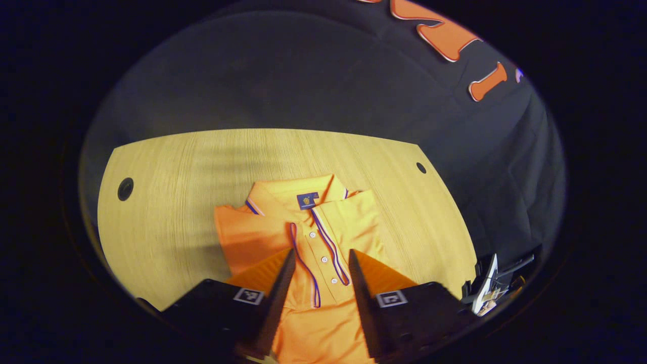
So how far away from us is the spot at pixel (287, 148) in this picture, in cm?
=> 34.0 centimeters, roughly.
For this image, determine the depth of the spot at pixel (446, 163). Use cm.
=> The camera is 55.0 centimeters from the spot at pixel (446, 163).
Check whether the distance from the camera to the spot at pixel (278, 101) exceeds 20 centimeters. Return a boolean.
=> True
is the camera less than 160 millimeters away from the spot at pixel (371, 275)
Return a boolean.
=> True
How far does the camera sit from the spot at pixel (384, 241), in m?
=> 0.280 meters from the camera.
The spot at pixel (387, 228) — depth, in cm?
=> I'd say 30.3 centimeters.
